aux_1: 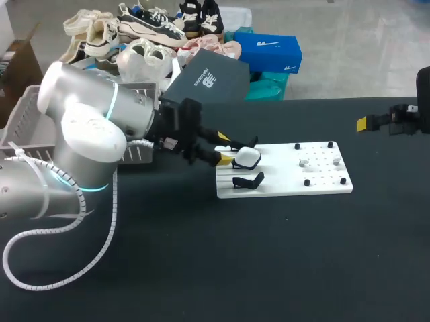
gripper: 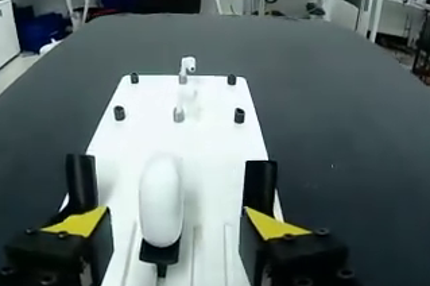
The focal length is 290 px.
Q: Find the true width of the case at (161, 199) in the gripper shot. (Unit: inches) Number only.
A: 1
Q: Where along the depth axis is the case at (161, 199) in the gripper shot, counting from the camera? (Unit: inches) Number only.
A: 5
